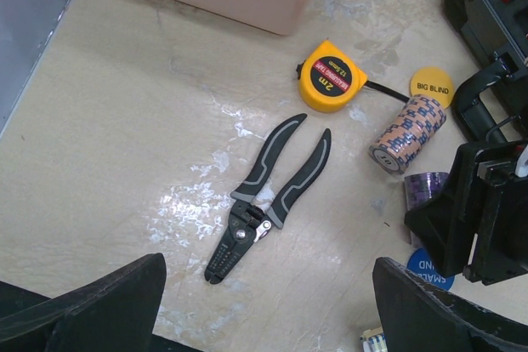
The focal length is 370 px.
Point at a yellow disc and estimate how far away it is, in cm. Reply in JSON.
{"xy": [431, 84], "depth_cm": 37.7}
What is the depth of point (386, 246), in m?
0.354
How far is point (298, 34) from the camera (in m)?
0.367
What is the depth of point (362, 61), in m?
0.373
